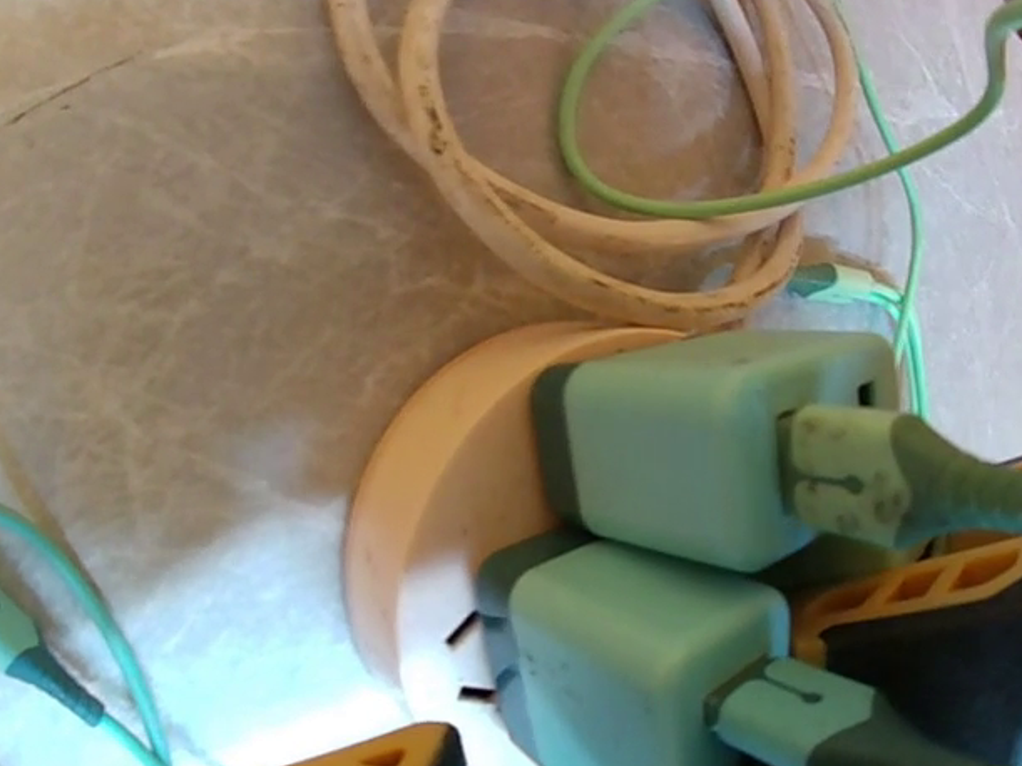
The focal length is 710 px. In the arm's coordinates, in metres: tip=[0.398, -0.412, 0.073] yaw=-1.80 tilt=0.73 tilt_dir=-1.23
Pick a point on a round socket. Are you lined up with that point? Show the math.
Round socket: pixel (419, 524)
Where the gripper would land if lowered straight down: (610, 736)
Error right in the picture ≈ -0.013 m
Error up in the picture ≈ 0.026 m
Picture right, in the arm's axes = (cos(yaw), sin(yaw)) = (cos(-1.80), sin(-1.80)) = (-0.227, -0.974)
Picture up, in the arm's axes = (-sin(yaw), cos(yaw)) = (0.974, -0.227)
Move = error right × picture right + error up × picture up = -0.013 × (-0.227, -0.974) + 0.026 × (0.974, -0.227) = (0.028, 0.007) m
Target = tip + move = (0.398, -0.412) + (0.028, 0.007) = (0.426, -0.405) m
Distance to move = √(0.028² + 0.007²) = 0.029 m
Lined up (within 0.02 m)? 0.029 ≥ 0.02, so no
